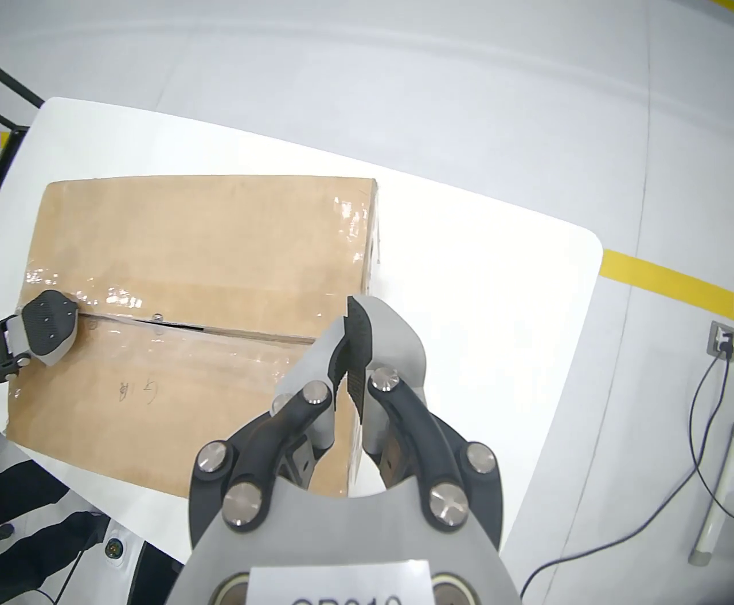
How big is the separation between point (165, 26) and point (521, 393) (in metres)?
1.823

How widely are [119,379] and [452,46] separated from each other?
4.654 ft

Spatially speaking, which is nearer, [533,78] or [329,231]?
[329,231]

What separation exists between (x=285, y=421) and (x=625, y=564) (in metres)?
1.222

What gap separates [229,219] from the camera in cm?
19.9

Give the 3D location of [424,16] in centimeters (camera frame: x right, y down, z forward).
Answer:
(26.9, -116.2, 102.6)

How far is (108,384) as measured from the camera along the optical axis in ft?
0.672

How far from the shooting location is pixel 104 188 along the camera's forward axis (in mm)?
224

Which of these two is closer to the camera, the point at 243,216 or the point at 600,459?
the point at 243,216

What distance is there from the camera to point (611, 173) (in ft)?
2.808

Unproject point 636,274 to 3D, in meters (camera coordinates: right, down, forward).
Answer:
(0.877, -0.091, 0.815)

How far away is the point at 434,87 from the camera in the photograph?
3.134 feet

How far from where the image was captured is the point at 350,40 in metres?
1.006

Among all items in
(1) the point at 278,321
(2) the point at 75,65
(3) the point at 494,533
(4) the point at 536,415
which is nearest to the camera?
(3) the point at 494,533

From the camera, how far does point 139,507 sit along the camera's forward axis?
35.0 centimetres

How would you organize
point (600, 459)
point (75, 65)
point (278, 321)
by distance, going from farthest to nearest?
point (75, 65) → point (600, 459) → point (278, 321)

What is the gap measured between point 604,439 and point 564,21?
1603 millimetres

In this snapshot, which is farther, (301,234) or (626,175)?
(626,175)

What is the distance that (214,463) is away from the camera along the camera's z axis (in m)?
0.069

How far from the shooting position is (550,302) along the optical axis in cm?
32.1

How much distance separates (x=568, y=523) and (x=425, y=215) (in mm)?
970

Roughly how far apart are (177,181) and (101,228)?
7.9 cm

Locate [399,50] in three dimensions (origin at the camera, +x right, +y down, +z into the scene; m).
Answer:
(0.156, -0.964, 0.992)
